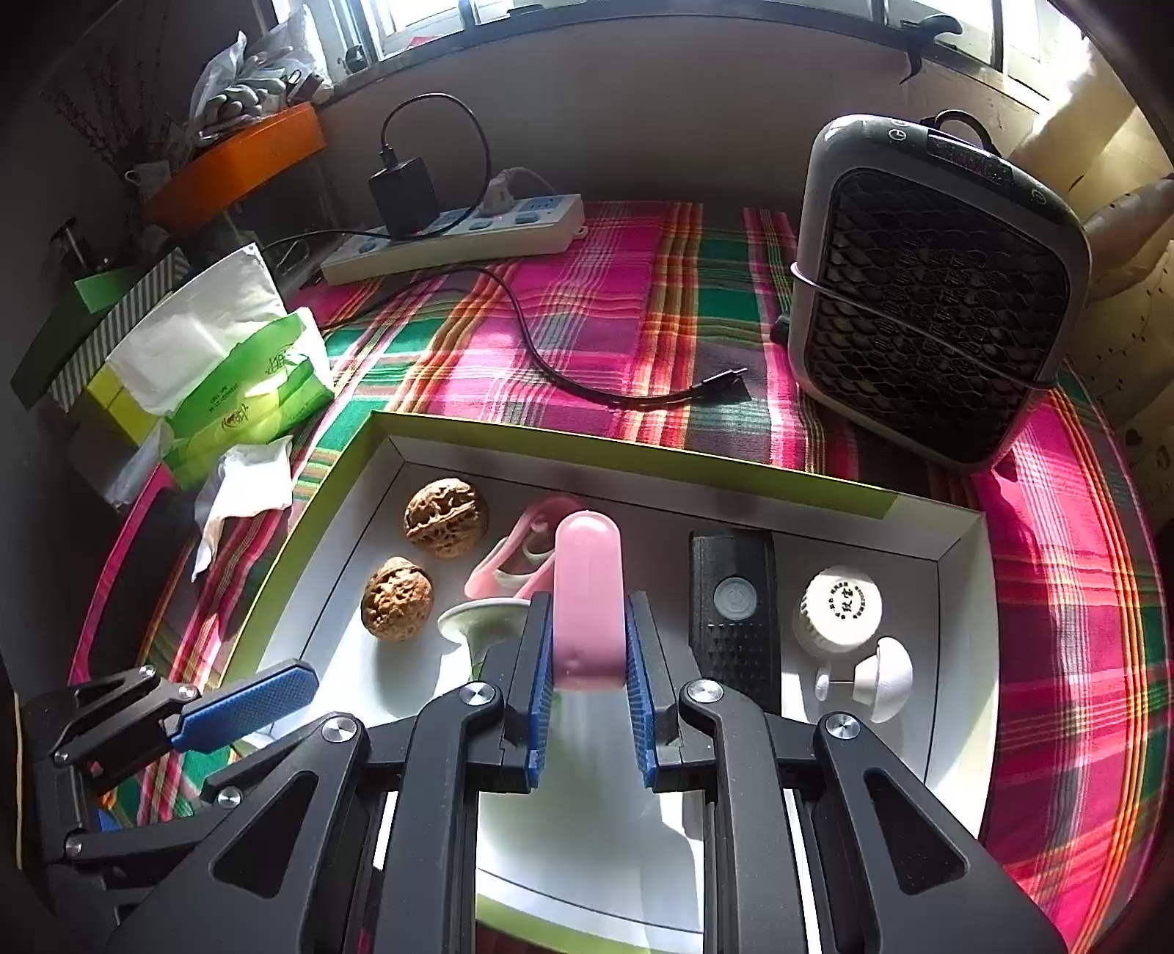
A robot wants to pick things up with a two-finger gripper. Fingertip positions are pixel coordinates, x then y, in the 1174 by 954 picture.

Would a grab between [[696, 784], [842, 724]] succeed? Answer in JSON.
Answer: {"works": false, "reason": "misses"}

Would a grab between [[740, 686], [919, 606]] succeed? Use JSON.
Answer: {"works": true}

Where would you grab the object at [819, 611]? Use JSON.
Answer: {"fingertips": [[778, 682], [898, 629]]}

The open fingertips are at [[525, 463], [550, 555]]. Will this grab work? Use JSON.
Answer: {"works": false, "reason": "misses"}

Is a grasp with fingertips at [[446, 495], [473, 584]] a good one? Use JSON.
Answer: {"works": true}

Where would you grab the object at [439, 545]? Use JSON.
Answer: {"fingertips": [[384, 518], [543, 551]]}

